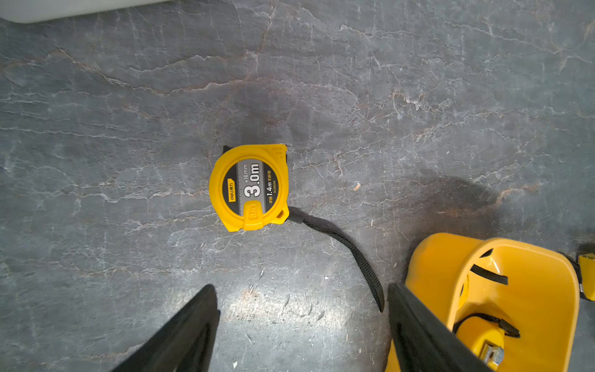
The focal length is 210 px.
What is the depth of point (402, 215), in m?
0.223
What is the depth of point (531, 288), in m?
0.230
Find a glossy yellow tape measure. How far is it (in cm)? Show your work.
Pixel: (249, 182)
Endpoints: (209, 188), (287, 187)
Apparent span = √((287 − 209)² + (188 − 187)²) = 78 px
Actual span ≈ 5.6 cm
Distance from the camera = focal length × actual span / apparent span = 210 × 5.6 / 78 = 15.1 cm
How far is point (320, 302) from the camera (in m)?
0.203
